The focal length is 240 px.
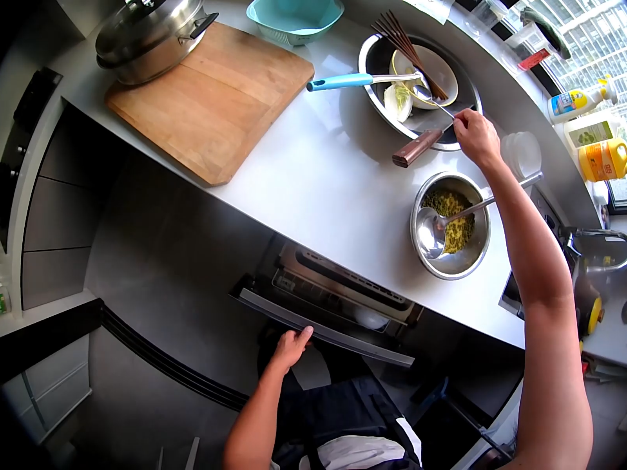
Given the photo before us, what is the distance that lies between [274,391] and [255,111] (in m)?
0.56

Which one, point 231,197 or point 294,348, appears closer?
point 231,197

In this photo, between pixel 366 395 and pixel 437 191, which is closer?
pixel 437 191

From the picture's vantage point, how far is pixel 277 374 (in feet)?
1.45

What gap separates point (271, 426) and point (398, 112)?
67.2 cm

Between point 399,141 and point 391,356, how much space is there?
582mm

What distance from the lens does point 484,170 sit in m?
0.30

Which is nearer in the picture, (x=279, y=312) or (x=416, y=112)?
(x=416, y=112)

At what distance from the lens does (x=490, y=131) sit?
29.7cm

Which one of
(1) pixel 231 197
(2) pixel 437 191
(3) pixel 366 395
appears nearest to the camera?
(1) pixel 231 197

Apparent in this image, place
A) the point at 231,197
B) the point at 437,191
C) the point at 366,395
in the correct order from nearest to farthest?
the point at 231,197
the point at 437,191
the point at 366,395

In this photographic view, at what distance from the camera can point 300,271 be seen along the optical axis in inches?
25.48

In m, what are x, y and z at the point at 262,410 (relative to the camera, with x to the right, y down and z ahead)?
(-0.100, 0.325, 0.352)

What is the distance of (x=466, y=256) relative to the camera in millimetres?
462

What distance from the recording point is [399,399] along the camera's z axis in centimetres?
121.3

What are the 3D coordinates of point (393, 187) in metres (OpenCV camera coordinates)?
(0.171, -0.103, 0.495)

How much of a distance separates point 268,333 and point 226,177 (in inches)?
33.09

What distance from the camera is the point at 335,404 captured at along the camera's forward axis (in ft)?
1.75

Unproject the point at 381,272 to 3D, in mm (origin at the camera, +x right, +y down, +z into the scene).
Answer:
(138, 78, 478)

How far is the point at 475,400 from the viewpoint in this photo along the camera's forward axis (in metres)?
0.77

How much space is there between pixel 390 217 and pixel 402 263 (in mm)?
102

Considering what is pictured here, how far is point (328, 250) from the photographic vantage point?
462 millimetres

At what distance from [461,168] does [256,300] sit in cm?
71.3
